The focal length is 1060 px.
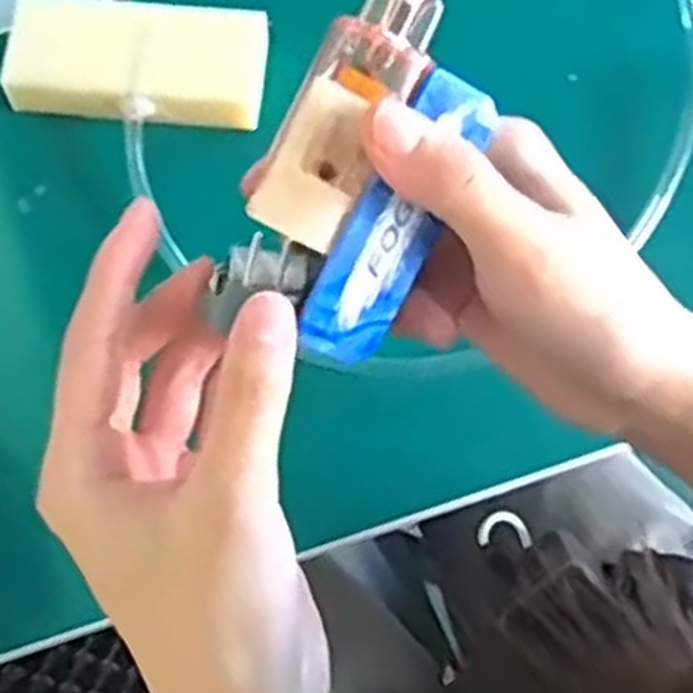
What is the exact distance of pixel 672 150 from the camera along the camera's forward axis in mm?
521

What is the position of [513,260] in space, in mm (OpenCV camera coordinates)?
(42, -22, 272)

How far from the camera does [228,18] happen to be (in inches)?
19.73

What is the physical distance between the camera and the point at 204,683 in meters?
0.253

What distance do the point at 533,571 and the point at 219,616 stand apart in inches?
11.17

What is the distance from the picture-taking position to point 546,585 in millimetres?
490

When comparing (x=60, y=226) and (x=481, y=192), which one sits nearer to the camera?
(x=481, y=192)

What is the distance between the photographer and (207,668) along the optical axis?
0.825ft

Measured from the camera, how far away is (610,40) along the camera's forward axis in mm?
539

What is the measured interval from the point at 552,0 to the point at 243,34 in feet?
0.530

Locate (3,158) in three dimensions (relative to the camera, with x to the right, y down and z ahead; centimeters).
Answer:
(-16.7, -9.2, 50.5)

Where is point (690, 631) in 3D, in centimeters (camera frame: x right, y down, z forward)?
(14.7, 12.3, 46.8)

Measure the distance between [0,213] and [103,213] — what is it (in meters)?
0.050

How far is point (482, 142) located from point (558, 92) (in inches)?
11.36

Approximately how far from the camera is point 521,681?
46.0 centimetres

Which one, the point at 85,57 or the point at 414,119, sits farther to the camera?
the point at 85,57

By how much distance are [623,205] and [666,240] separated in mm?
37

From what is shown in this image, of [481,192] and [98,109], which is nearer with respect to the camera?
[481,192]

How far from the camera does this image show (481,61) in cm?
55.7

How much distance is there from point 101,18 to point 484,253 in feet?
0.968

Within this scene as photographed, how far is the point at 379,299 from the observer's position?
0.281 m
